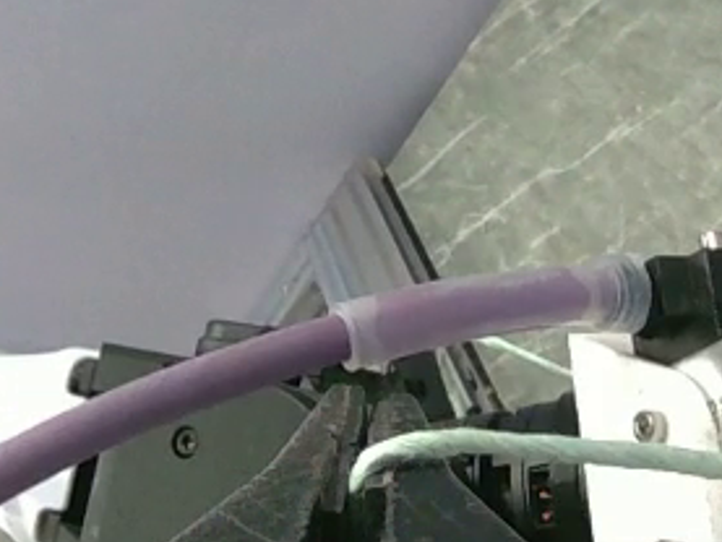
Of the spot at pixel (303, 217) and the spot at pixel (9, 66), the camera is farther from the spot at pixel (303, 217).
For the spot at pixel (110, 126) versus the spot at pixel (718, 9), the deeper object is the spot at pixel (110, 126).
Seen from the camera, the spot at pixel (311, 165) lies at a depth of 86 centimeters.
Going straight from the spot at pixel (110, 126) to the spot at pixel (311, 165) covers 17 centimeters.
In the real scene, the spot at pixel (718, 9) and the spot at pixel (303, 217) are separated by 42 centimeters, point to point.
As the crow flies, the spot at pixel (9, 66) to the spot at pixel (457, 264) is 34 centimeters.
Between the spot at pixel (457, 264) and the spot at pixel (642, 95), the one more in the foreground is the spot at pixel (642, 95).
